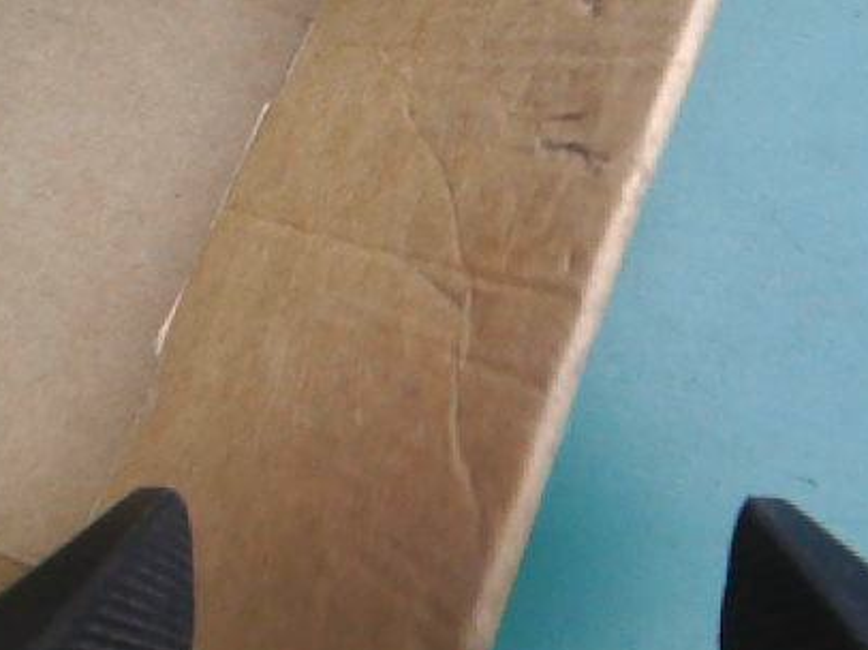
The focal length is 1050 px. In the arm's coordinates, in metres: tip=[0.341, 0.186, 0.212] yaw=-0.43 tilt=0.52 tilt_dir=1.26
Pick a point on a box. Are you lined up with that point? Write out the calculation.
Box: pixel (142, 285)
Where the gripper would land: (485, 513)
Offset right in the image: about -0.082 m
Offset up in the image: about 0.052 m
Image right, in the arm's axes = (cos(yaw), sin(yaw)) = (cos(-0.43), sin(-0.43)) = (0.909, -0.417)
Image up, in the arm's axes = (-sin(yaw), cos(yaw)) = (0.417, 0.909)
Move = offset right * image right + offset up * image up = -0.082 * (0.909, -0.417) + 0.052 * (0.417, 0.909) = (-0.053, 0.081) m
Target = tip + move = (0.341, 0.186) + (-0.053, 0.081) = (0.288, 0.267) m
Distance to move = sqrt((-0.053)^2 + 0.081^2) = 0.097 m
Lined up (within 0.02 m)? 0.097 >= 0.02, so no
